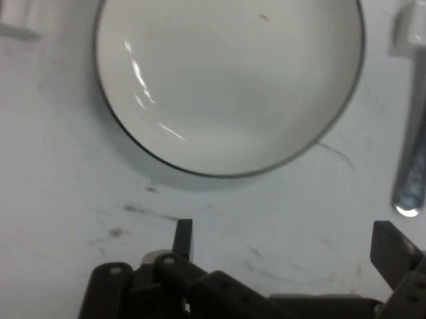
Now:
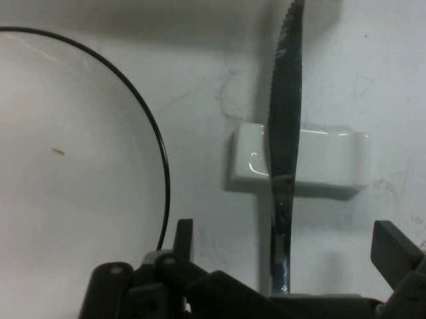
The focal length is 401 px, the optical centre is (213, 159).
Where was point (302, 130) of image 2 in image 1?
out of view
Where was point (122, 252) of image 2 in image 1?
[310, 96]
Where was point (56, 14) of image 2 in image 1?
out of view
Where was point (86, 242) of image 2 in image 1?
[283, 87]
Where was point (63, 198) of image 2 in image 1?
[267, 53]
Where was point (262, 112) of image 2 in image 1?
out of view
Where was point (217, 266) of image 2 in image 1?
[379, 111]
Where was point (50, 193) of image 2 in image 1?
[257, 49]
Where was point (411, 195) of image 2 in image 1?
out of view
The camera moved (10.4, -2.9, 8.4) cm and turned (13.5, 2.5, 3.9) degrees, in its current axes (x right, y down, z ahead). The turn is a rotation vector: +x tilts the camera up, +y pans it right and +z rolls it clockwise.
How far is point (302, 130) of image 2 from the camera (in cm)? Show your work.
In image 1: out of view, so can't triangulate
Depth by eye: about 21.5 cm
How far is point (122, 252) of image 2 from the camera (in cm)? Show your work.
In image 1: (310, 96)
Lens distortion: small
With the camera's turn undone = (310, 96) rotated by (-13.5, -2.5, -3.9) degrees = (289, 185)
Shift in x = 289 - 122 = 167 px
Pixels from centre = 289 - 213 = 76 px
Depth = (focal length * move right - pixels from centre * move ahead) / shift = (401 * 10.4 - 76 * 8.4) / 167 = (4170.4 - 638.4) / 167 = 3532 / 167 = 21.1 cm
